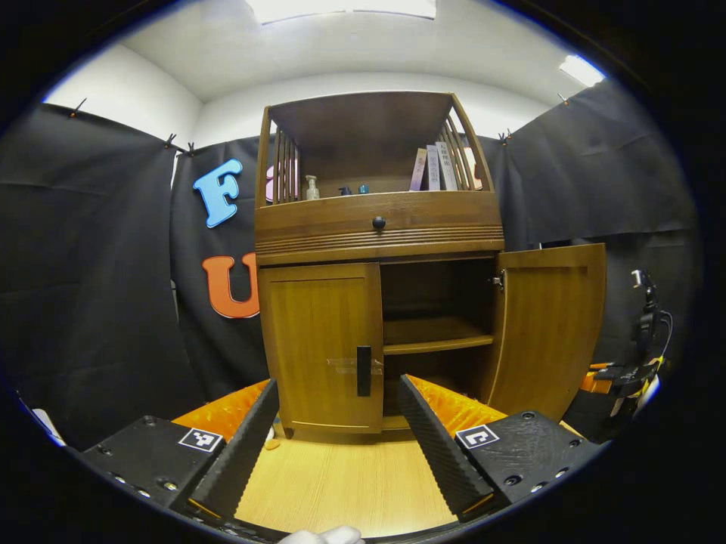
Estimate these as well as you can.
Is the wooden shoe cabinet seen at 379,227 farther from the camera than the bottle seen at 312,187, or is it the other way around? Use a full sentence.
Between the bottle seen at 312,187 and the wooden shoe cabinet seen at 379,227, the one that lies farther from the camera is the bottle.
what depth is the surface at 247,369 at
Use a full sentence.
The image puts the surface at 247,369 at a depth of 0.873 metres.
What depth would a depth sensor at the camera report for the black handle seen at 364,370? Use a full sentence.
The black handle seen at 364,370 is at a depth of 0.481 metres.
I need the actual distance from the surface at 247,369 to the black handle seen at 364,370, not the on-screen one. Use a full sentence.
The distance separating the surface at 247,369 and the black handle seen at 364,370 is roughly 0.671 metres.
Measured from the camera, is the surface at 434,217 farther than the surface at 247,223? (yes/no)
no
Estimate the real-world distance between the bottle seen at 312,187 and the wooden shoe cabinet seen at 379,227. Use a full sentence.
The 3D distance between the bottle seen at 312,187 and the wooden shoe cabinet seen at 379,227 comes to 0.426 metres.
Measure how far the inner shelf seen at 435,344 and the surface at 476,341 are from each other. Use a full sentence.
The estimated distance from the surface at 476,341 to the inner shelf seen at 435,344 is 0.093 metres.
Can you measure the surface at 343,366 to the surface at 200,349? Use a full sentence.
In the real scene, the surface at 343,366 and the surface at 200,349 are separated by 0.773 metres, point to point.
